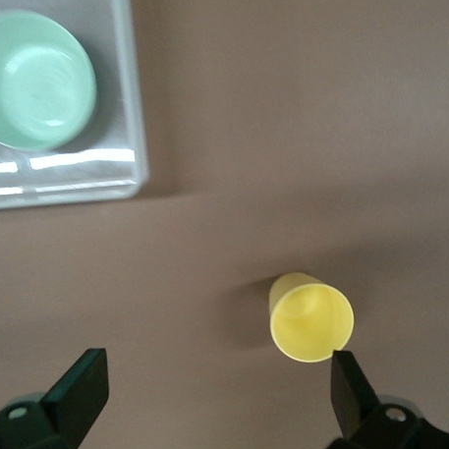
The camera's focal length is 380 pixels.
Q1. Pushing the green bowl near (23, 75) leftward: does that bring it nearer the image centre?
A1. no

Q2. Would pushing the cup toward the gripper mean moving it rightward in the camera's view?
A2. no

